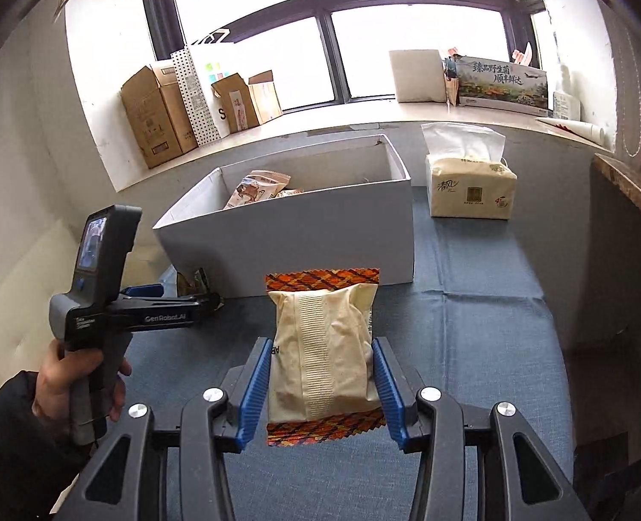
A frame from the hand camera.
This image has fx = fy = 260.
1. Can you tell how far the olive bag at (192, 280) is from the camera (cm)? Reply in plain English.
The distance between the lens and the olive bag at (192, 280) is 30.6 centimeters.
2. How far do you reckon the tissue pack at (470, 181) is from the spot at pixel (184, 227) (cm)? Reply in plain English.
The distance from the tissue pack at (470, 181) to the spot at pixel (184, 227) is 37.0 centimeters.
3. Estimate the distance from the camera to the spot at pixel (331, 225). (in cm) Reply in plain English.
In this image, the depth of the spot at pixel (331, 225) is roughly 24.4 centimeters.
